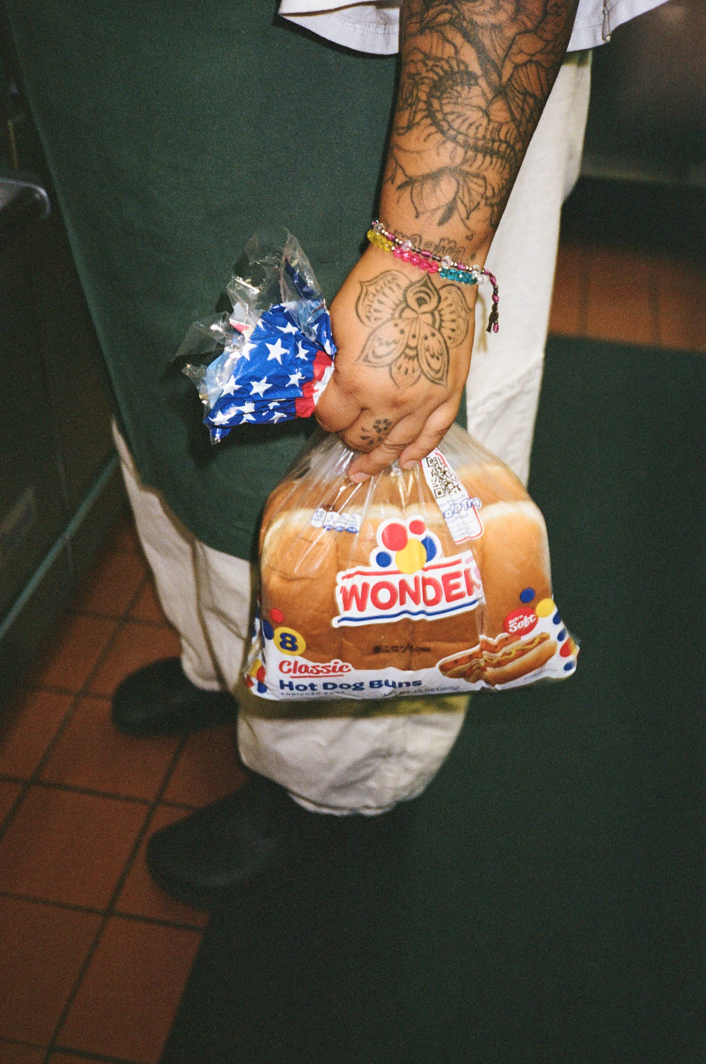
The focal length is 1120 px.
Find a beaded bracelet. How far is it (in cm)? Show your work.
Pixel: (433, 264)
Opposite edges: (368, 229), (498, 300)
Size in pixels = √((498 − 368)² + (300 − 229)²) = 148 px
Real size ≈ 8.5 cm
Distance = focal length × real size ÷ size in pixels = 1120 × 8.5 ÷ 148 = 64.3 cm
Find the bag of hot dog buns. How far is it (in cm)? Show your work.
Pixel: (405, 579)
Opposite edges: (261, 585), (549, 576)
Size in pixels = √((549 − 261)² + (585 − 576)²) = 288 px
Real size ≈ 19.0 cm
Distance = focal length × real size ÷ size in pixels = 1120 × 19.0 ÷ 288 = 73.9 cm
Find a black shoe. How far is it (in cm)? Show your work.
Pixel: (224, 844)
Opposite edges: (158, 883), (294, 803)
Size in pixels = √((294 − 158)² + (883 − 803)²) = 158 px
Real size ≈ 14.7 cm
Distance = focal length × real size ÷ size in pixels = 1120 × 14.7 ÷ 158 = 104.2 cm
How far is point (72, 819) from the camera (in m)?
1.10
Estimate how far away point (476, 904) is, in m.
1.03
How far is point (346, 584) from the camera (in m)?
0.72
